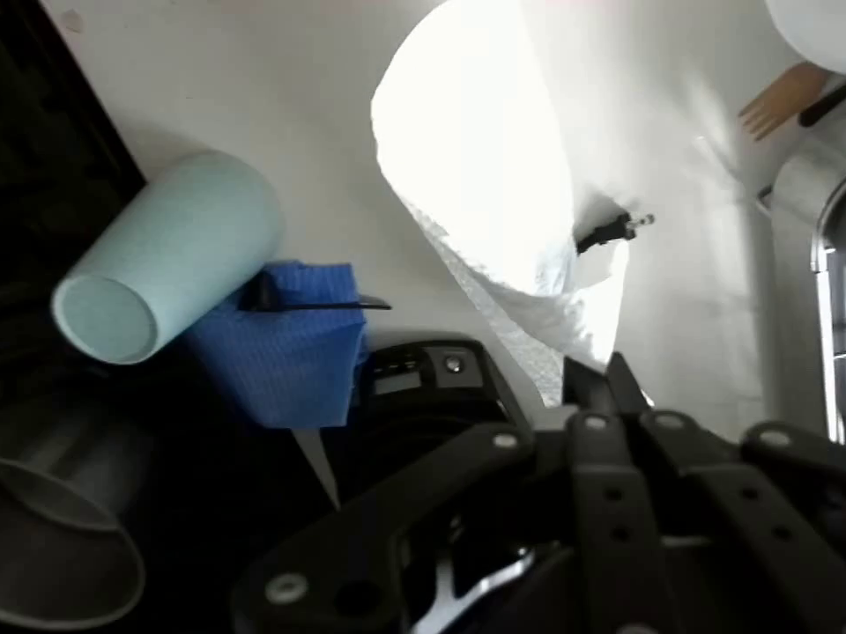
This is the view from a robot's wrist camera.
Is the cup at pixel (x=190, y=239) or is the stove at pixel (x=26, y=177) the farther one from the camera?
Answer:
The stove.
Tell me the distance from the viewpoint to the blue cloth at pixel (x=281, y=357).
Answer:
53.0 cm.
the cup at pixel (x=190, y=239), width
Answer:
7.7 cm.
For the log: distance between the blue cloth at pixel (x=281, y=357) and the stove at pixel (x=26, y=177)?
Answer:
21.7 cm.
